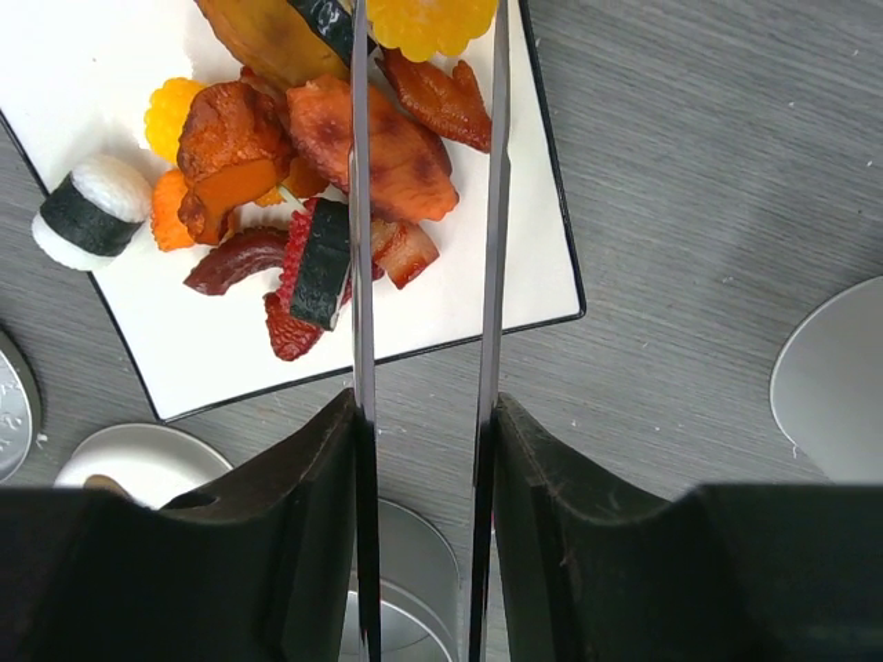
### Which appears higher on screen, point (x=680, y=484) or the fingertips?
the fingertips

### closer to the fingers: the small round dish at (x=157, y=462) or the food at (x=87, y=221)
food

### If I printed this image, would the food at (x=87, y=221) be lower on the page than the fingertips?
no

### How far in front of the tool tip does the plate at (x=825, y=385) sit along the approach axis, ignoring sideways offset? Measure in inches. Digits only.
2.2

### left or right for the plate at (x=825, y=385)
right

